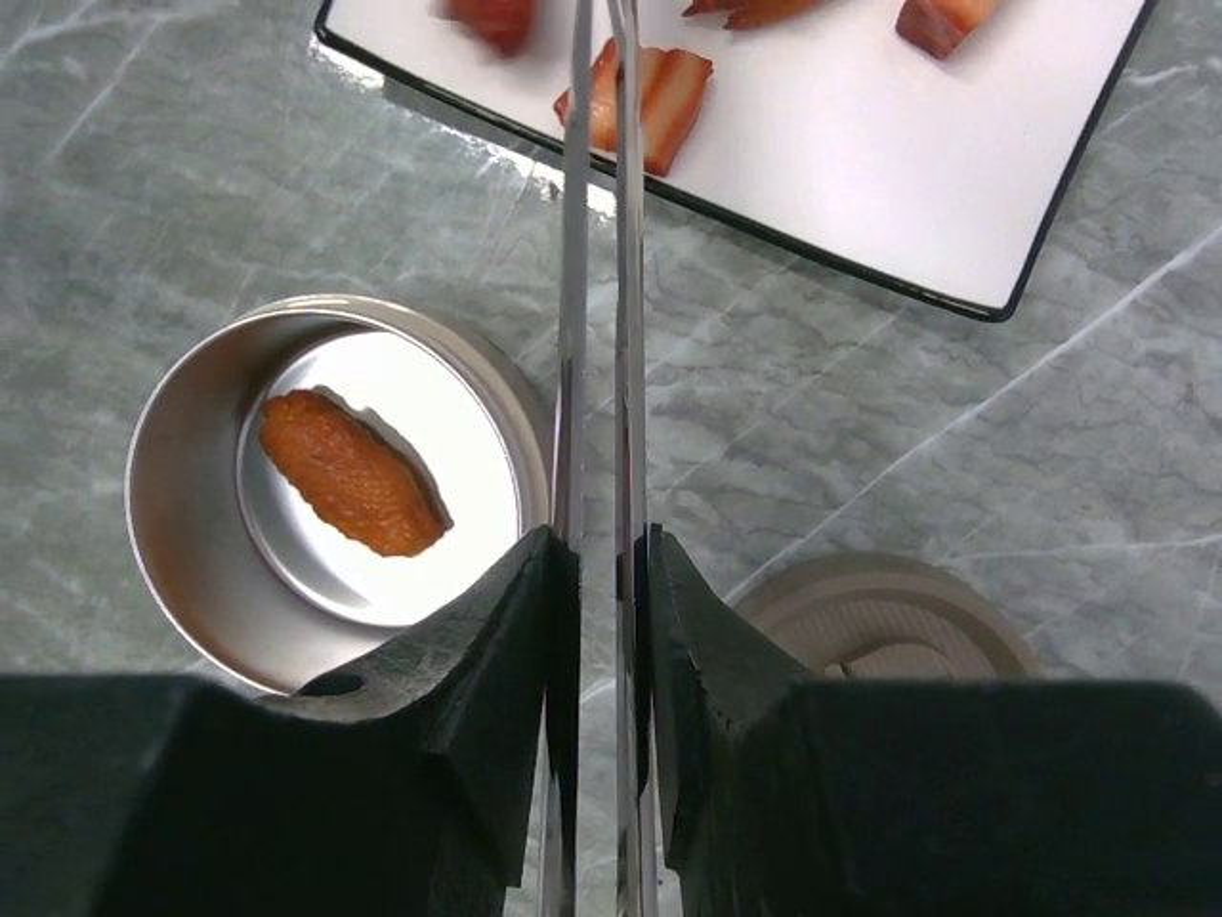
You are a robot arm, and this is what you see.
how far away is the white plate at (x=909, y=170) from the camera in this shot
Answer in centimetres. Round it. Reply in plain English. From the lens, the white plate at (x=909, y=170) is about 22 cm away.
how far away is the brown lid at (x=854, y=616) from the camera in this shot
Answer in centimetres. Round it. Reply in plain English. From the lens, the brown lid at (x=854, y=616) is about 24 cm away.
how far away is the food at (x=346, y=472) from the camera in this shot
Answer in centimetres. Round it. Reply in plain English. From the lens, the food at (x=346, y=472) is about 23 cm away.
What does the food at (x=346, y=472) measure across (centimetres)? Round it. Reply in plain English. A grasp on the food at (x=346, y=472) requires a jaw opening of about 3 cm.
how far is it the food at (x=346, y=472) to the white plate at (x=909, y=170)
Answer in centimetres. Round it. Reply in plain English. Straight-line distance, the food at (x=346, y=472) to the white plate at (x=909, y=170): 19 cm.
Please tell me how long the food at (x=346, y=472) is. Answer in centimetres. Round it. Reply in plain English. In the real world, the longest dimension of the food at (x=346, y=472) is about 7 cm.
